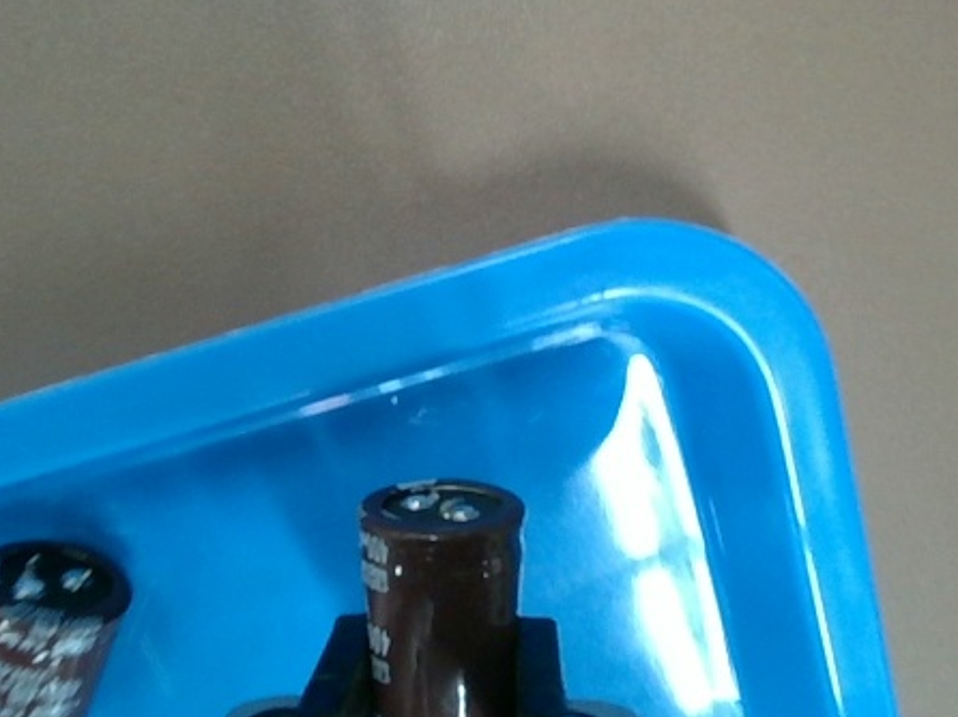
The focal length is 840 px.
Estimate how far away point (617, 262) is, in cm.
13.7
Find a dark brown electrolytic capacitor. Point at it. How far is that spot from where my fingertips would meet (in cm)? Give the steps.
Where the fingertips would meet: at (444, 695), depth ≈ 16.4 cm
Dark brown electrolytic capacitor: at (441, 587), depth ≈ 13.6 cm
Ahead = object depth - fingertip depth = 13.6 - 16.4 = -2.8 cm
Right of the fingertips ≈ 0.1 cm
Down from the fingertips ≈ -2.9 cm
Distance = sqrt(ahead^2 + right^2 + down^2) = sqrt((-2.8)^2 + 0.1^2 + (-2.9)^2) = 4.0 cm
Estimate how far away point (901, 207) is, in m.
0.171
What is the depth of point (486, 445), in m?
0.177
